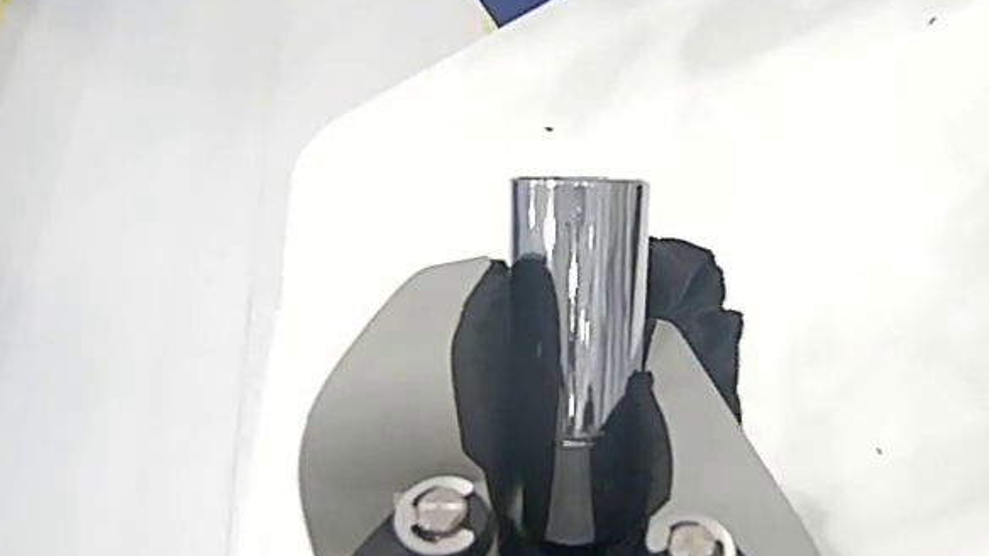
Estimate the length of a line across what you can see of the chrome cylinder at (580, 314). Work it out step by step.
True size ≈ 4.9 cm
Opposite edges: (580, 178), (580, 543)
Size in the image = 543 - 178 = 365 px
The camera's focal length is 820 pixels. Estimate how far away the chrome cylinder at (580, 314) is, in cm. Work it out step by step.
Depth = focal length * true size / size in the image = 820 * 4.9 / 365 = 11.0 cm
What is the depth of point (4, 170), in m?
2.645
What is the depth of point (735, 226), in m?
0.462
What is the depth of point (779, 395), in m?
0.401
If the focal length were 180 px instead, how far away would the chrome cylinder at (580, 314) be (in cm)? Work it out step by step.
Depth = focal length * true size / size in the image = 180 * 4.9 / 365 = 2.4 cm
